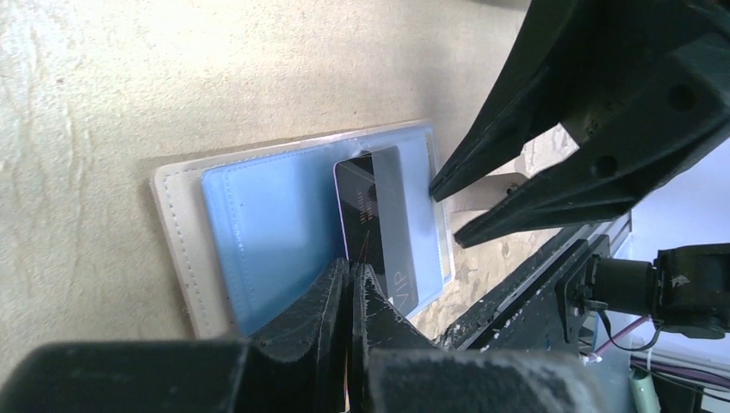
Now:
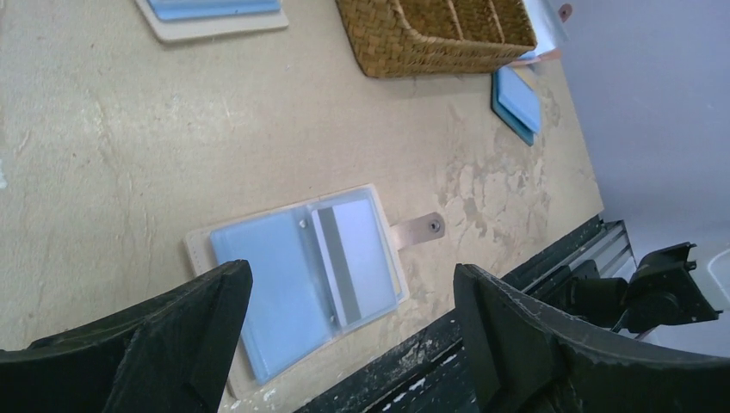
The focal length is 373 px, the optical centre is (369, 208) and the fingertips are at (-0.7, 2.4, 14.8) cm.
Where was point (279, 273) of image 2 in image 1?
[297, 243]
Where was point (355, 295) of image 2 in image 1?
[413, 271]
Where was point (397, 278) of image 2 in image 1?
[445, 252]
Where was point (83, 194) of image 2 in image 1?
out of view
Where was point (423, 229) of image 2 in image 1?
[497, 190]
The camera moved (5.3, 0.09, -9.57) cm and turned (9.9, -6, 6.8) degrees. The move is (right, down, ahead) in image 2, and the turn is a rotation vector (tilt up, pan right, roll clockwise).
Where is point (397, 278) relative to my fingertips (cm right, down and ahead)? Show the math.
In image 1: (445, 252)
Lens distortion: small
Corrected for the turn = (445, 252) rotated by (-9.9, 6, -6.8) degrees = (499, 309)
Shift in x = 499 - 397 = 102 px
Pixels from centre = 499 - 369 = 130 px
Depth = (focal length * move right - pixels from centre * move ahead) / shift = (373 * 5.3 - 130 * (-9.57)) / 102 = (1976.9 - (-1244.1)) / 102 = 3221 / 102 = 31.6 cm
Right of the camera = (x - centre x) * depth / focal length = (397 - 369) * 31.6 / 373 = 2.4 cm
Down from the camera = (y - centre y) * depth / focal length = (278 - 208) * 31.6 / 373 = 5.9 cm
From the fingertips = (right, down, depth) - fingertips = (2.4, 5.9, 31.6) - (-0.7, 2.4, 14.8) = (3.1, 3.5, 16.8) cm
Would closing now pinch that exact spot? no
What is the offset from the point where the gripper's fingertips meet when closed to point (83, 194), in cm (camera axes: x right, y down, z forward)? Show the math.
In image 1: out of view, so can't triangulate
Depth by eye: about 19.3 cm
Right of the camera: about -15.0 cm
Down from the camera: about -0.7 cm
From the fingertips = (right, down, depth) - fingertips = (-15.0, -0.7, 19.3) - (-0.7, 2.4, 14.8) = (-14.3, -3.1, 4.5) cm
Would closing now pinch that exact spot? no
